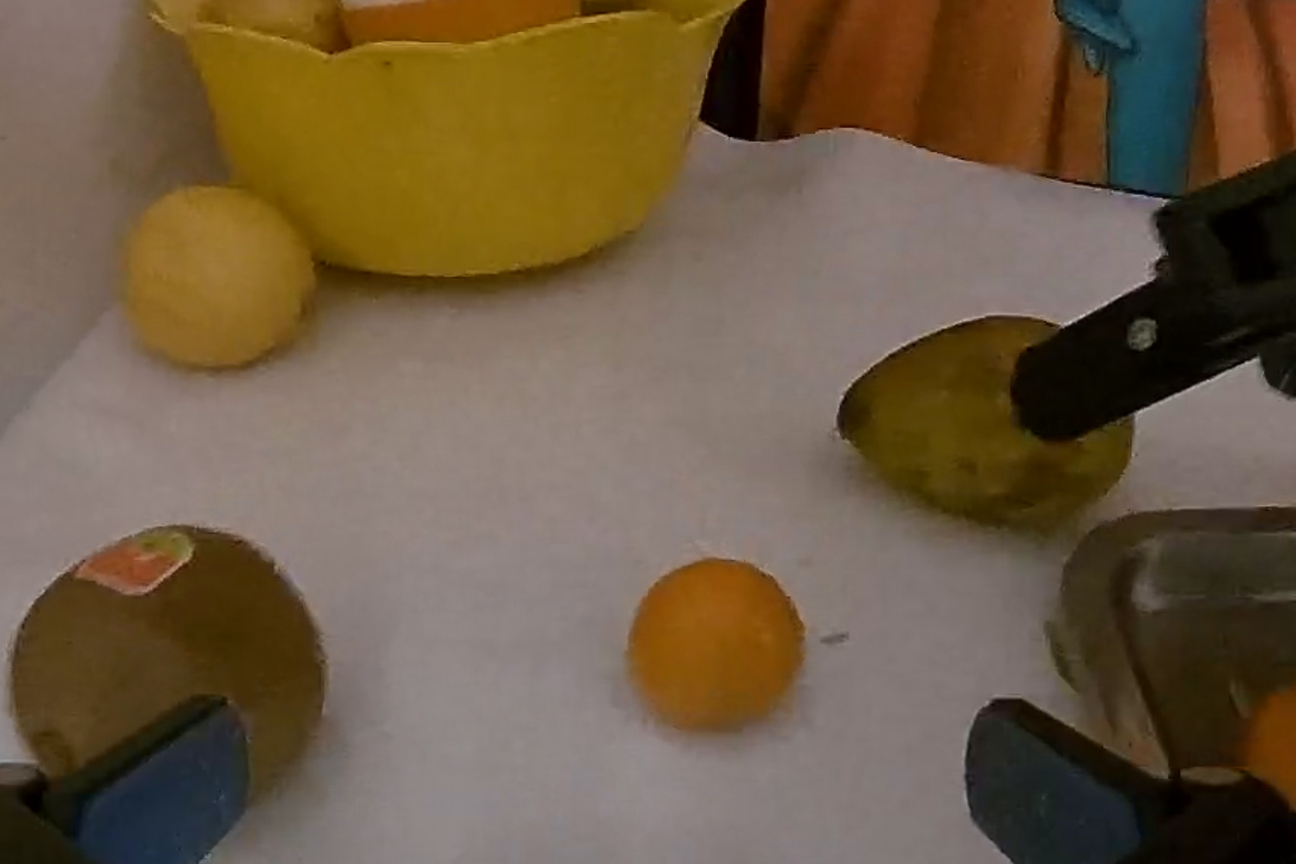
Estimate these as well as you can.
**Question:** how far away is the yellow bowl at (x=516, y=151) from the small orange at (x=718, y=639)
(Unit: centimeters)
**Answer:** ~17.3 cm

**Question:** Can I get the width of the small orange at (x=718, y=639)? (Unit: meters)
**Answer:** ~0.035 m

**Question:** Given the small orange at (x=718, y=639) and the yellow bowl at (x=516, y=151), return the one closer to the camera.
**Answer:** the small orange

